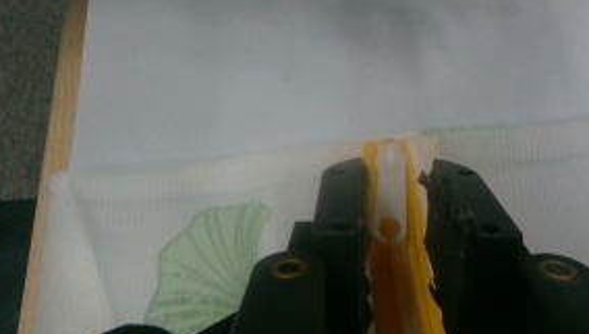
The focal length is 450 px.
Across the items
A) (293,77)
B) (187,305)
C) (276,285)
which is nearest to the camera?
(276,285)

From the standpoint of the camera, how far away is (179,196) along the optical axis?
0.11 m

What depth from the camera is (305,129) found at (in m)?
0.12

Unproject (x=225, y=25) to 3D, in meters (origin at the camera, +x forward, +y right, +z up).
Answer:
(0.160, -0.023, 0.048)

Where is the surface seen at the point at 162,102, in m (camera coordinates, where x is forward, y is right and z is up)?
(0.149, -0.041, 0.020)

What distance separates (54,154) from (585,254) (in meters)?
0.14

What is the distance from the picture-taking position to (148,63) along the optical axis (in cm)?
15.5

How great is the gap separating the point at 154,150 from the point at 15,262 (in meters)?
0.15

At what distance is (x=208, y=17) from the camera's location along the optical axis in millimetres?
161

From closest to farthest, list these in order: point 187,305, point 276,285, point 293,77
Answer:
point 276,285 < point 187,305 < point 293,77

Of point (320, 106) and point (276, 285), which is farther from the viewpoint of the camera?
point (320, 106)

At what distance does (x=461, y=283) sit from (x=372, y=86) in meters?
0.07

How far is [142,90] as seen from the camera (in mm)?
151

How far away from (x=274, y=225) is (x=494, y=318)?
0.172 feet

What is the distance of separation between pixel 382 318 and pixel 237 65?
0.10 m

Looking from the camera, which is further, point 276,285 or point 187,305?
point 187,305

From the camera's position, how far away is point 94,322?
0.337 ft

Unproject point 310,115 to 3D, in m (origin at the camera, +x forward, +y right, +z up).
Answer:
(0.124, 0.005, 0.014)

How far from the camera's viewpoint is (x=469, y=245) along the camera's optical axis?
67 millimetres

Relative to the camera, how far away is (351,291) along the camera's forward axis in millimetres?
72

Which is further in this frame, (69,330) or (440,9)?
(440,9)

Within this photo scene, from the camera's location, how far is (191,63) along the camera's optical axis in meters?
0.15
